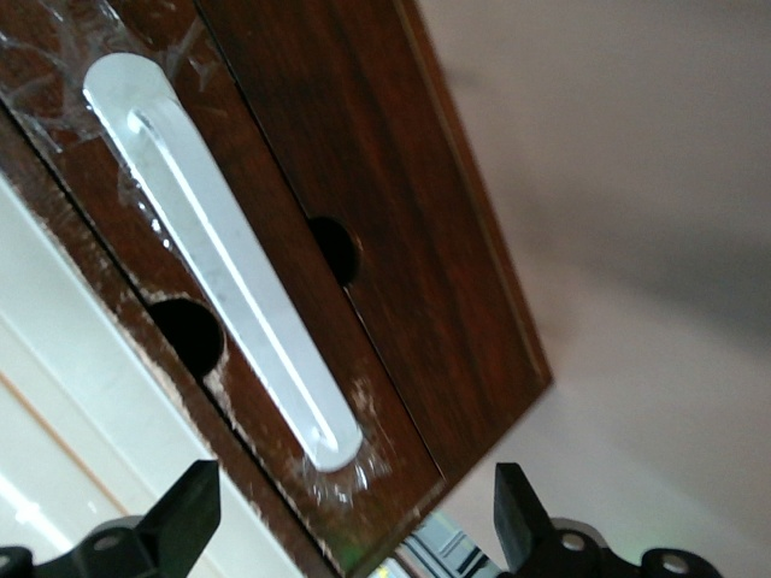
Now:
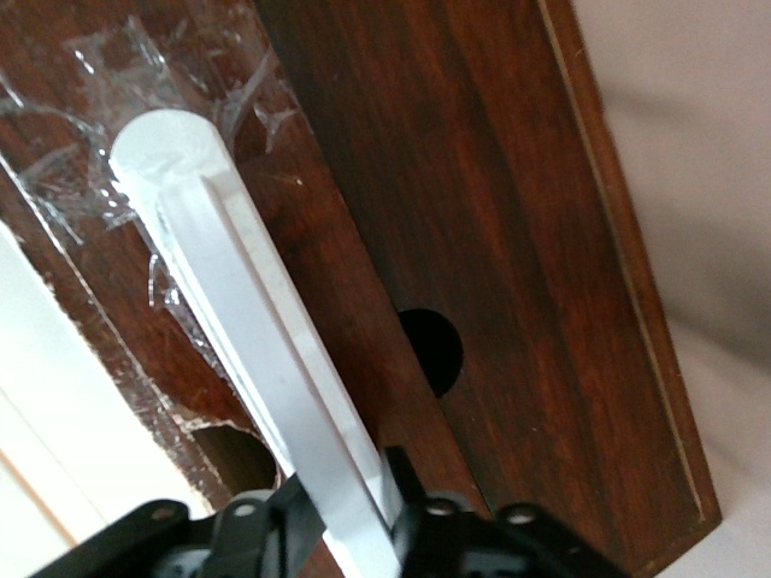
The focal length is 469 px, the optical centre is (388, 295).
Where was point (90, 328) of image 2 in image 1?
[58, 224]
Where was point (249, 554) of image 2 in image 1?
on the gripper
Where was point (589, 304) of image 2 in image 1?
[450, 218]
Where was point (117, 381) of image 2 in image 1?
[83, 273]
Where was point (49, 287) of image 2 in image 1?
[18, 186]
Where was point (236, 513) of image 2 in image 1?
on the gripper
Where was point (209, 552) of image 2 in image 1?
on the gripper
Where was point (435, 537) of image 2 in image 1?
on the gripper
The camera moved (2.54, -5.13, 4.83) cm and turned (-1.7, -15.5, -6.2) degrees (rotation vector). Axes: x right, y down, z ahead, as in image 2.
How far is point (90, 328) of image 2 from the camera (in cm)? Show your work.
Match in image 1: (58, 224)
Lens distortion: small
With the camera's turn undone = (58, 224) rotated by (1.7, 15.5, 6.2) degrees = (228, 195)
Parallax in x = 228 - 90 = 138 px
Pixels from centre = 228 - 388 = -160 px
Depth = (focal length × move right - pixels from centre × move ahead) / parallax = (469 × 2.54 - (-160) × 4.83) / 138 = (1191.26 - (-772.8)) / 138 = 1964.06 / 138 = 14.2 cm
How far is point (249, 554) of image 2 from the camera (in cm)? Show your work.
Match in image 1: it moves with the camera, so can't triangulate
Depth by eye ≈ 8.8 cm
